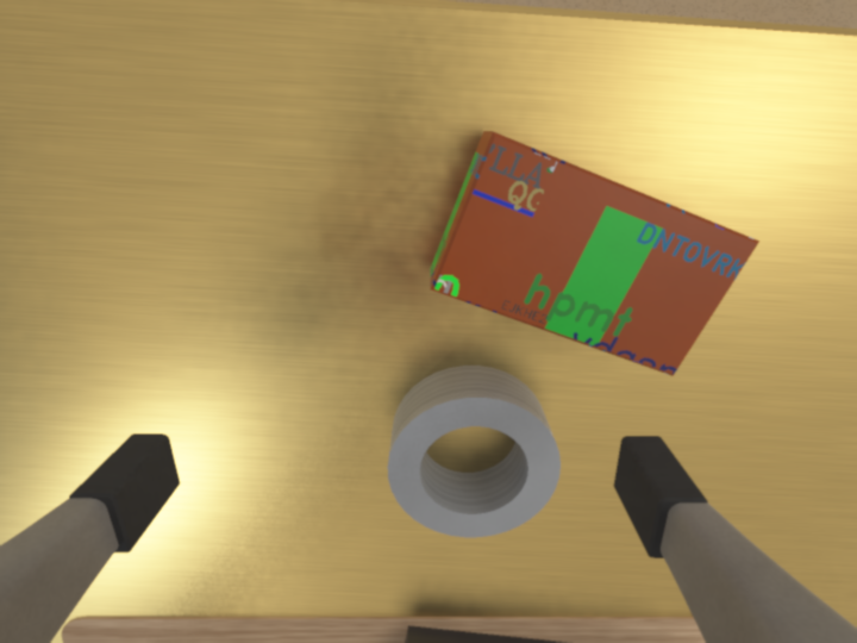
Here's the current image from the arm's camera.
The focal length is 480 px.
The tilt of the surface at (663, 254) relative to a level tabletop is 0°.
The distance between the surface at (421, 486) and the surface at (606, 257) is 0.083 meters.
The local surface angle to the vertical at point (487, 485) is 0°.
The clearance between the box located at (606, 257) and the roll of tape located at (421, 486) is 0.023 meters.
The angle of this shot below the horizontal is 68°.
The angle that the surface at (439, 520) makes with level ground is 0°.
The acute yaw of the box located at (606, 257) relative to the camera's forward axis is 70°.
